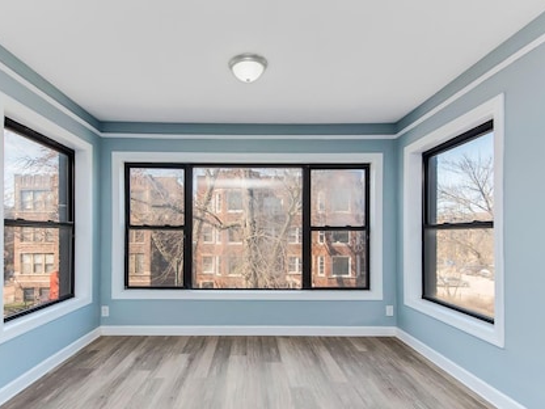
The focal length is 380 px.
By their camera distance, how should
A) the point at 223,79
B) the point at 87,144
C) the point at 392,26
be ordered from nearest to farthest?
the point at 392,26 < the point at 223,79 < the point at 87,144

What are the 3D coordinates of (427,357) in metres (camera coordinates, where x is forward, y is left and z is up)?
(3.62, -1.47, -1.46)

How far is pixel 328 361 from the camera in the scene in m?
3.47

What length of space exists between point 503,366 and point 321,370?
4.38ft

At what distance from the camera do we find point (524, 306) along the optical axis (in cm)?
245

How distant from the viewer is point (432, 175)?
4073 mm

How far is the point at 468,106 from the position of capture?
3119 mm

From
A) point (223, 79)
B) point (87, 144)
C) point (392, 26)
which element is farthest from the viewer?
point (87, 144)

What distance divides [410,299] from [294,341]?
132cm

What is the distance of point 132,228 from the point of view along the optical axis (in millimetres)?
4355

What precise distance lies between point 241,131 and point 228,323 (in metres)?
2.21

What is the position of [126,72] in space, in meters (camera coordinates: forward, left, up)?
(2.99, 1.16, 1.04)

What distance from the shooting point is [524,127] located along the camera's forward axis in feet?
8.23

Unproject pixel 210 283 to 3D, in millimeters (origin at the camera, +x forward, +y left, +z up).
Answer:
(4407, 749, -950)

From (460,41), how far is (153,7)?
1975mm

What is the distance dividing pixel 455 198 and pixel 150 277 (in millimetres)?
3341

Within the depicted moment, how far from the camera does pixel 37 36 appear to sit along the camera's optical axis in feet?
7.95

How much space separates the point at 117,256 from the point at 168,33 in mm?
2690

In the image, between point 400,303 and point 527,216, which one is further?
point 400,303

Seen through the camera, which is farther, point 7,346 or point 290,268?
point 290,268

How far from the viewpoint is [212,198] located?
14.8ft

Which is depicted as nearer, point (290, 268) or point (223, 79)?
point (223, 79)

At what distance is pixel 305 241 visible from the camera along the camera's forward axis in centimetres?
451
